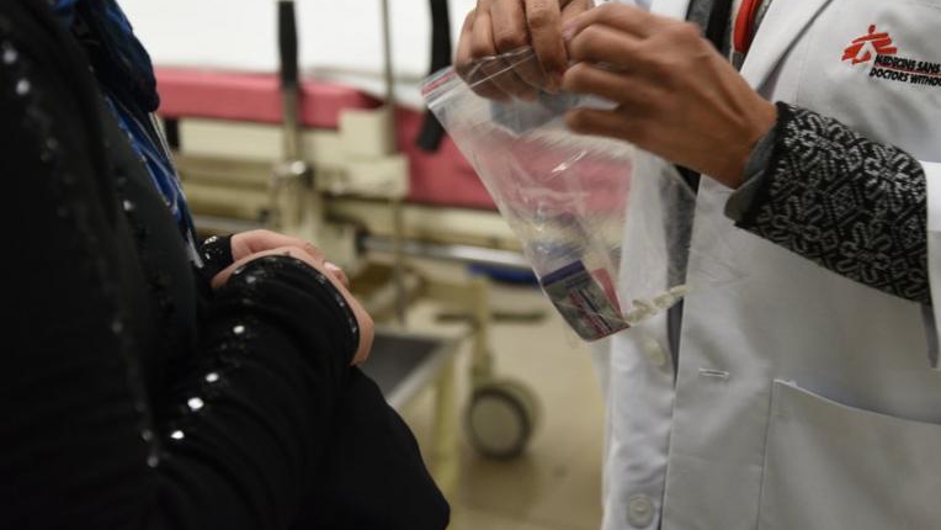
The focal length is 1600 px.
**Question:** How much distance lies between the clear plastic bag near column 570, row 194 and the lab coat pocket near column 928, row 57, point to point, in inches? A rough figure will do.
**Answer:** 9

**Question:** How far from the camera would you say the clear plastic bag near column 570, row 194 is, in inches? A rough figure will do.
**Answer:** 40

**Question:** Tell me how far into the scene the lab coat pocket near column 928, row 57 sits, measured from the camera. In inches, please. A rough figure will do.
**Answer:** 37

